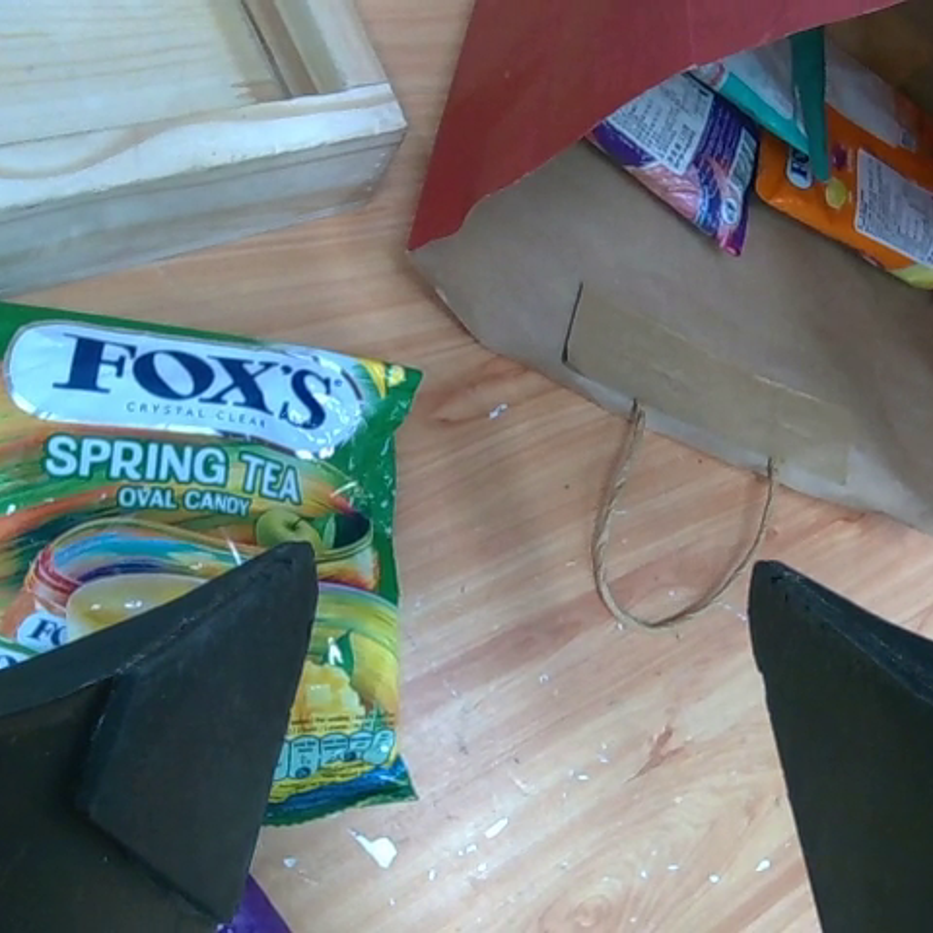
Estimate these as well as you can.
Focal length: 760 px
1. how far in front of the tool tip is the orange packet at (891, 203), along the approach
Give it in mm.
281 millimetres
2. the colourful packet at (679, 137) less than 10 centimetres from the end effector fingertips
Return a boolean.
false
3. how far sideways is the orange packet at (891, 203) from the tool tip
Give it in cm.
right 18.0 centimetres
